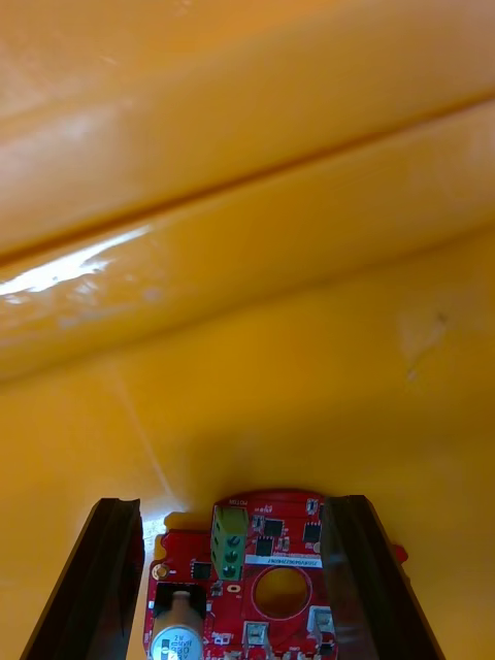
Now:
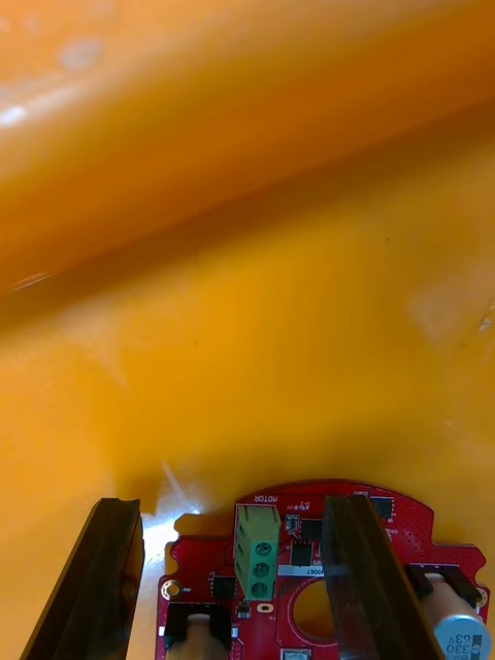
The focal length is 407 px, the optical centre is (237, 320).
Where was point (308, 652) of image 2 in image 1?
[266, 624]
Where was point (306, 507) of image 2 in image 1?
[269, 510]
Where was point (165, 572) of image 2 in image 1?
[155, 558]
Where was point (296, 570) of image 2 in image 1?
[259, 559]
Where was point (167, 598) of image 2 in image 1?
[156, 578]
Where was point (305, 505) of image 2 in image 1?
[269, 508]
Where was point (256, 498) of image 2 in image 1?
[230, 501]
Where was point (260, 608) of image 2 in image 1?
[229, 589]
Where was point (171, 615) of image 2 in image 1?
[159, 591]
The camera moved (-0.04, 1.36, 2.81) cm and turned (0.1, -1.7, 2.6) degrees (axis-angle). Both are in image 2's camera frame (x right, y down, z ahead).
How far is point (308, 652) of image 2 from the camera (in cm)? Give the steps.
Same point in image 1: (266, 624)
Lens distortion: too large to triangulate
Depth ≈ 11.0 cm
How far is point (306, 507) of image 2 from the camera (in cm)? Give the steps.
Same point in image 1: (269, 510)
Lens distortion: small
Without the rotation = (269, 510) rotated by (-0.1, 1.7, -2.6) degrees = (290, 510)
Disparity in x = 290 - 306 = -16 px
Pixels from centre = 290 - 237 = 53 px
Depth = (focal length × move right - pixels from centre × move ahead) / disparity = (407 × (-0.04) - 53 × 2.81) / (-16) = (-16.28 - 148.93) / (-16) = -165.21 / (-16) = 10.3 cm
